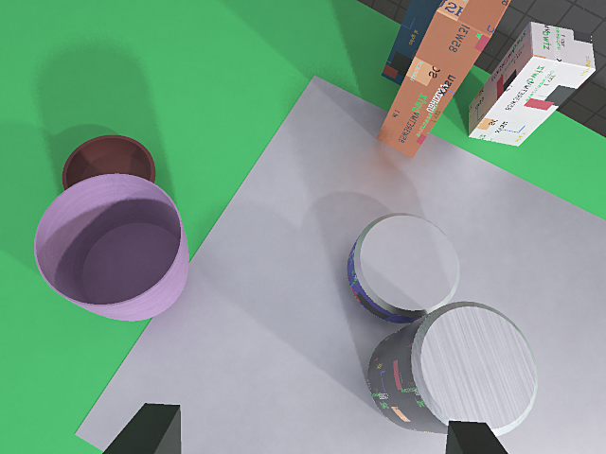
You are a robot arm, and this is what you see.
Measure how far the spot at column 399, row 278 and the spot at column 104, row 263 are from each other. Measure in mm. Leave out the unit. 227
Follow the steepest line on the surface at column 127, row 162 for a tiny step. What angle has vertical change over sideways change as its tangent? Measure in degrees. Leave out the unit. 0
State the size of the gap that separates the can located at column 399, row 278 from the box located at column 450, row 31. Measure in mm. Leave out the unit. 72
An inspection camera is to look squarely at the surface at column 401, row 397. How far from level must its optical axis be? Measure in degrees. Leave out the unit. 0
